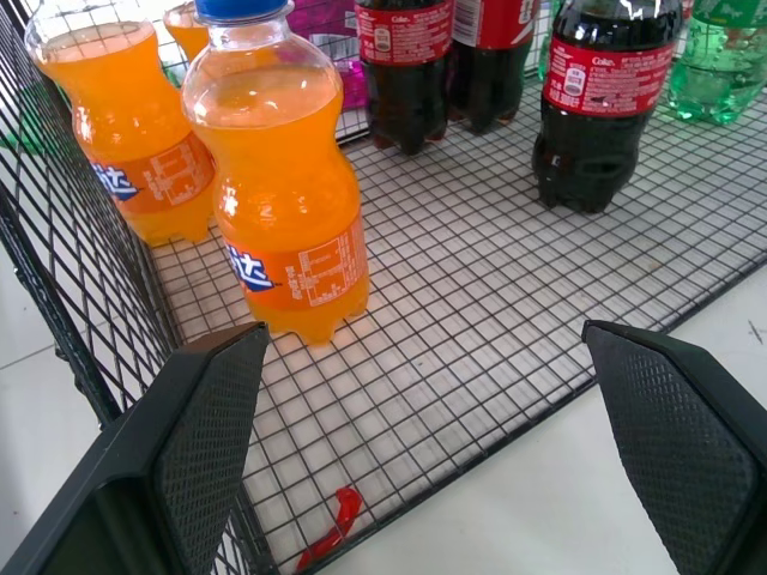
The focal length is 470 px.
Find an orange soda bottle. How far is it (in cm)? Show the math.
Location: (279, 180)
Opposite edges: (216, 179), (346, 158)
Size in the image = √((346 − 216)² + (179 − 158)²) = 132 px
Real size ≈ 5.2 cm
Depth = focal length × real size ÷ size in the image = 470 × 5.2 ÷ 132 = 18.5 cm
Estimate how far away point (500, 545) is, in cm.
17.2
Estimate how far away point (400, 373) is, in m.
0.230
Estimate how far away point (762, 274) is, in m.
0.253
